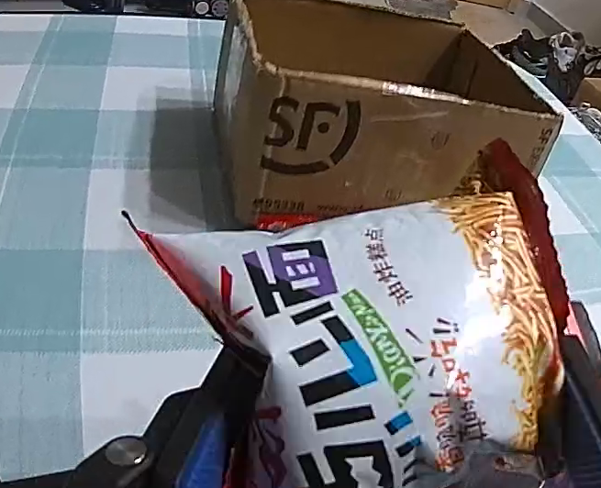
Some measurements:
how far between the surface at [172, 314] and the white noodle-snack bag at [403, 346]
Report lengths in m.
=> 0.227
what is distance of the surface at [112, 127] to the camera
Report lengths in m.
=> 0.411
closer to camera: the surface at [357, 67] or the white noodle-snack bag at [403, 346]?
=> white noodle-snack bag at [403, 346]
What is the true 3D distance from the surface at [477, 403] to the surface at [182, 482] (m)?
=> 0.050
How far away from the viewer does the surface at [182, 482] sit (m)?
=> 0.076
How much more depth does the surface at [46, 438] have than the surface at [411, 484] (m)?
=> 0.146
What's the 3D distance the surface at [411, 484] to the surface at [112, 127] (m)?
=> 0.384
